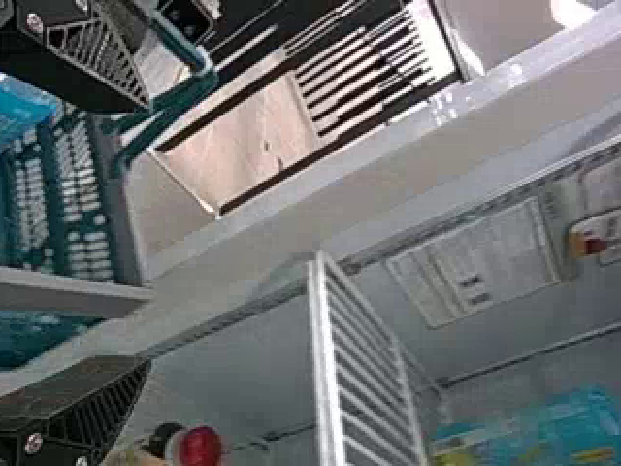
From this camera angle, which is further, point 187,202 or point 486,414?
point 187,202

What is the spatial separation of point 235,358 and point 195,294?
0.120m

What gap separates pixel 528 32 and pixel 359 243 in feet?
11.806

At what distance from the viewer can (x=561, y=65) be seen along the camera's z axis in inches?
11.18

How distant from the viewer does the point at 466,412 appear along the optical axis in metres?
0.546

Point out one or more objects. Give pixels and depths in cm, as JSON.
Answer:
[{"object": "refrigerator wall", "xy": [507, 338], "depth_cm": 50.3}]

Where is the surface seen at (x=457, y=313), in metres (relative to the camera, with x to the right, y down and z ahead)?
(0.160, 0.088, 0.463)

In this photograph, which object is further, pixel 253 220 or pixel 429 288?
pixel 429 288

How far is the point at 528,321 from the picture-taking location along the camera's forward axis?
480 mm

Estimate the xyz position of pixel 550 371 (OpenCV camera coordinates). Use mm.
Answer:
(297, 173, 526)

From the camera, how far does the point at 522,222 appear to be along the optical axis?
37.7cm

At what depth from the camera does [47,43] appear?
11.6cm

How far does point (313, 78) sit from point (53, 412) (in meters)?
4.087

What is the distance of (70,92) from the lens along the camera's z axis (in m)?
0.146

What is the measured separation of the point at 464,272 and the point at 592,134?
0.531 ft

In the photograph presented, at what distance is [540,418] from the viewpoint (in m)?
0.361

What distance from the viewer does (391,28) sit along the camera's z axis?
12.117ft

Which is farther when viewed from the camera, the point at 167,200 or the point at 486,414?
the point at 167,200
